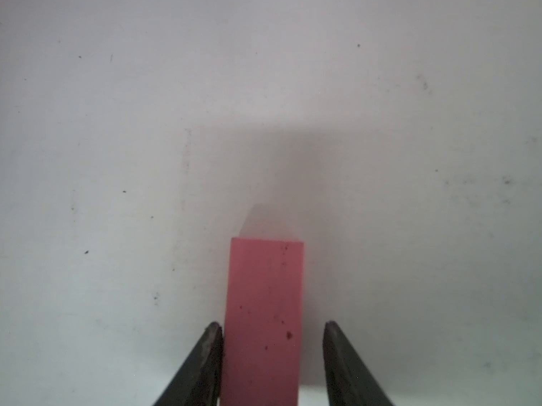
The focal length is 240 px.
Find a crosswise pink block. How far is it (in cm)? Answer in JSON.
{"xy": [261, 360], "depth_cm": 8.3}
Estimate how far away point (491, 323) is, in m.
0.097
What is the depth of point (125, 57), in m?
0.116
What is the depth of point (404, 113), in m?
0.107
